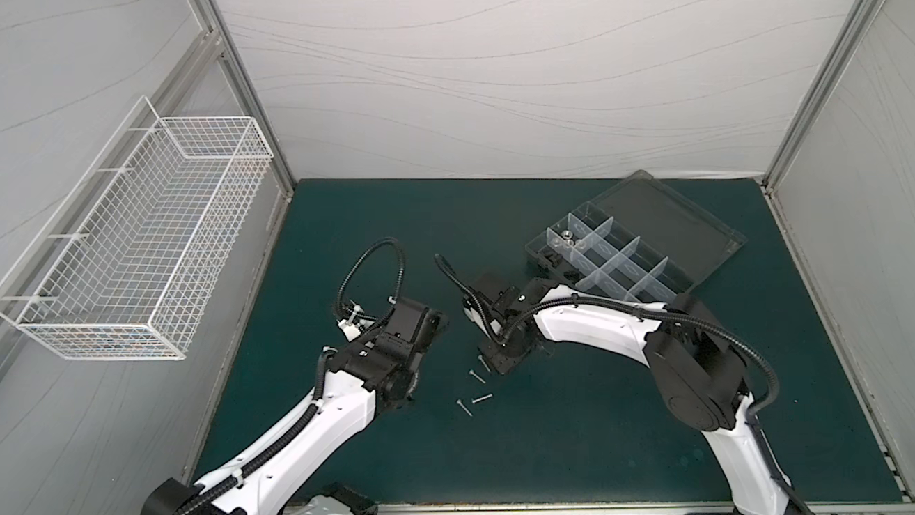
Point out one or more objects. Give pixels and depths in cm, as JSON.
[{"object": "white wire basket", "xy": [133, 265], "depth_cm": 69.7}]
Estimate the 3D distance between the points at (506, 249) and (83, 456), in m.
0.723
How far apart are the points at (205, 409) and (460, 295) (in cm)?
56.0
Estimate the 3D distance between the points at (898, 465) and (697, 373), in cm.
62.4
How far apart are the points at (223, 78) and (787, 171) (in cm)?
127.4
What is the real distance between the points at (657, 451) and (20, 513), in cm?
84.0
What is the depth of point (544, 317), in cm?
66.4
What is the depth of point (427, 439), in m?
0.852
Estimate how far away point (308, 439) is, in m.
0.491
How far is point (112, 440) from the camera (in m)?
0.704
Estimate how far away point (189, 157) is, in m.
0.828
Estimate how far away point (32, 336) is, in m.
0.563
